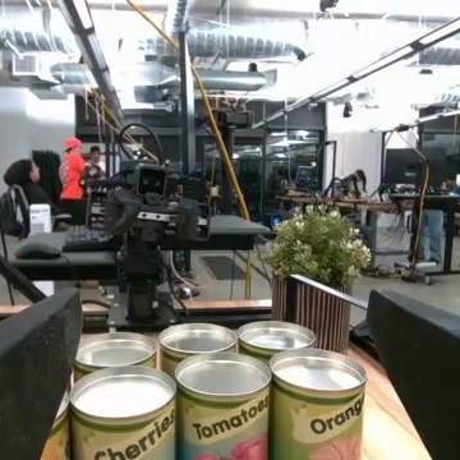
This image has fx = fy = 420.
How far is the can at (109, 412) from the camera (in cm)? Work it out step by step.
Actual span ≈ 6.3 cm
Edge pixels: (72, 412), (175, 412)
Apparent span = 175 − 72 = 103 px
Depth = focal length × actual span ÷ apparent span = 420 × 6.3 ÷ 103 = 25.7 cm
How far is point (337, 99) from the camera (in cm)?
518.6
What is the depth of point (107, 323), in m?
0.750
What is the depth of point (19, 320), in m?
0.084
